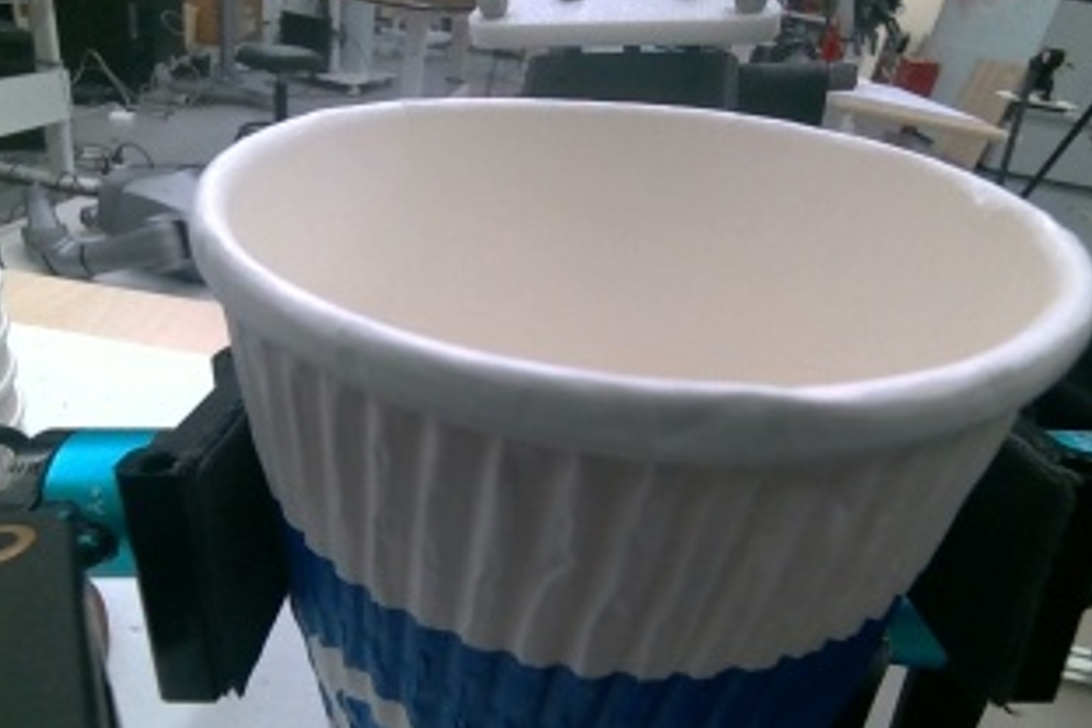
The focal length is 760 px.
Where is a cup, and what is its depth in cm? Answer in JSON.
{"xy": [610, 474], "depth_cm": 4.7}
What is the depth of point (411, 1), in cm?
233.1
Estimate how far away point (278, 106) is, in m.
3.078
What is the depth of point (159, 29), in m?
3.699
